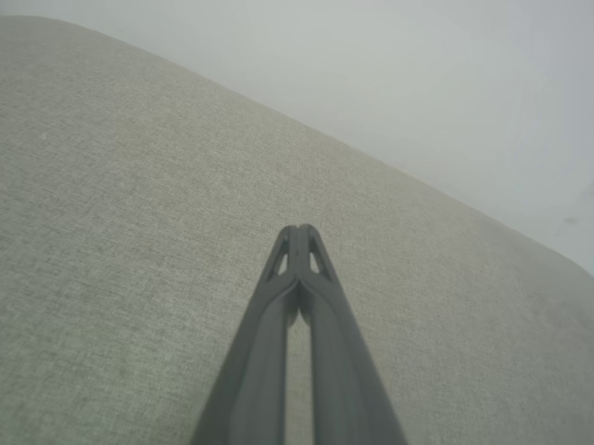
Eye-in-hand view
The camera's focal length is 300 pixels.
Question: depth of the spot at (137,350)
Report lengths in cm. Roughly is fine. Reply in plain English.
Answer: Maybe 16 centimeters.

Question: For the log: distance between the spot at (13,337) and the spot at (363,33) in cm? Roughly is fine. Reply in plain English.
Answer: approx 60 centimeters

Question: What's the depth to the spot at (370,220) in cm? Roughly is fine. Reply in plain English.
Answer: It's about 32 centimeters away.

